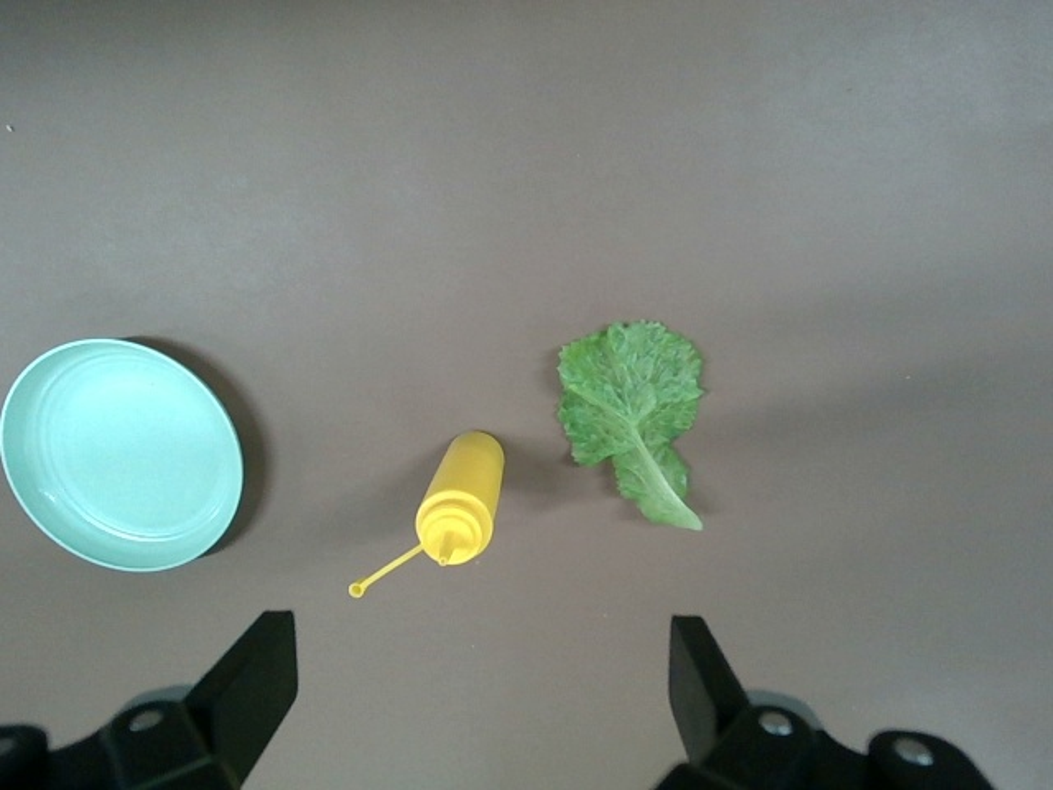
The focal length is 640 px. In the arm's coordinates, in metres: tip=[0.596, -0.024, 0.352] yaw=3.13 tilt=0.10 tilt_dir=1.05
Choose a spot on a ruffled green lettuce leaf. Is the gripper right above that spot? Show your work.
Ruffled green lettuce leaf: at (634, 412)
Where the gripper would land: (533, 383)
Error right in the image: about 0.077 m
Error up in the image: about -0.019 m
Image right, in the arm's axes = (cos(yaw), sin(yaw)) = (cos(3.13), sin(3.13)) = (-1.000, 0.012)
Image up, in the arm's axes = (-sin(yaw), cos(yaw)) = (-0.012, -1.000)
Move = error right * image right + error up * image up = 0.077 * (-1.000, 0.012) + (-0.019) * (-0.012, -1.000) = (-0.077, 0.020) m
Goal = tip + move = (0.596, -0.024) + (-0.077, 0.020) = (0.519, -0.004) m
Distance to move = sqrt((-0.077)^2 + 0.020^2) = 0.080 m
Lined up (within 0.02 m)? 0.080 >= 0.02, so no
